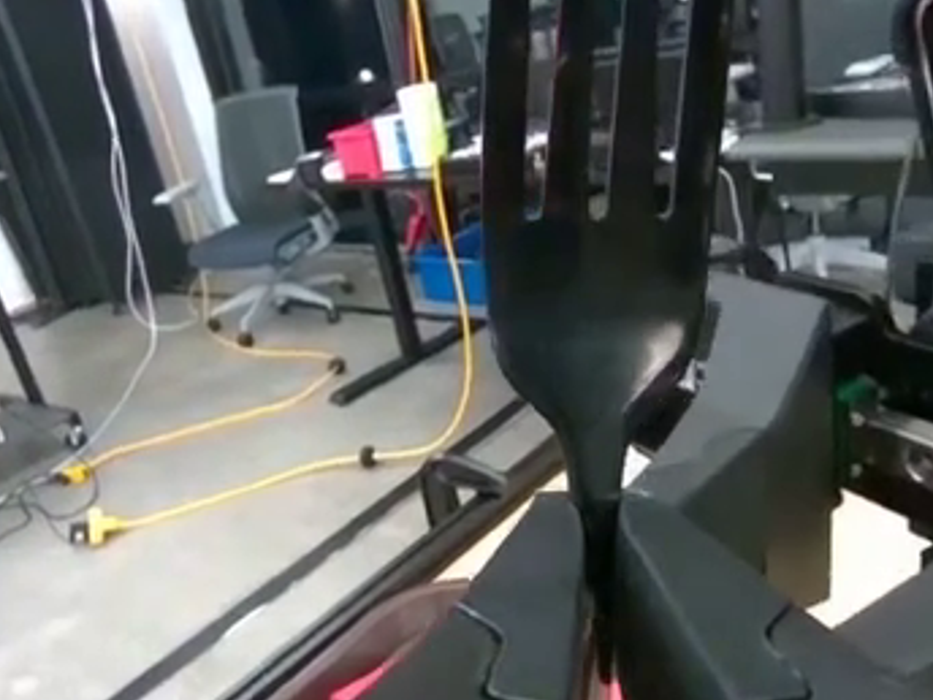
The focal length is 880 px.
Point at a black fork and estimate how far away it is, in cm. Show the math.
Position in the image: (598, 269)
Edge pixels: (487, 230), (706, 248)
Apparent size = √((706 − 487)² + (248 − 230)²) = 220 px
Physical size ≈ 2.8 cm
Depth = focal length × physical size ÷ apparent size = 880 × 2.8 ÷ 220 = 11.2 cm
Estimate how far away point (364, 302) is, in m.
4.08
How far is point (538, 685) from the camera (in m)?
0.06
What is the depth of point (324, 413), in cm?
308.4
